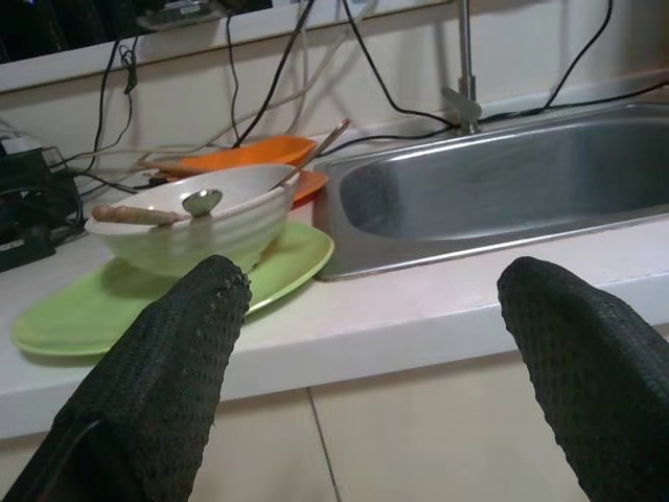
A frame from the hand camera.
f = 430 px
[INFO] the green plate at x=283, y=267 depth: 33 centimetres
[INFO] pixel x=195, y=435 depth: 7 centimetres
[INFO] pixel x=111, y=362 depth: 6 centimetres
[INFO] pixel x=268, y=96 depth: 65 centimetres
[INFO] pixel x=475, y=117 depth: 66 centimetres
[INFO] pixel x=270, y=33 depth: 65 centimetres
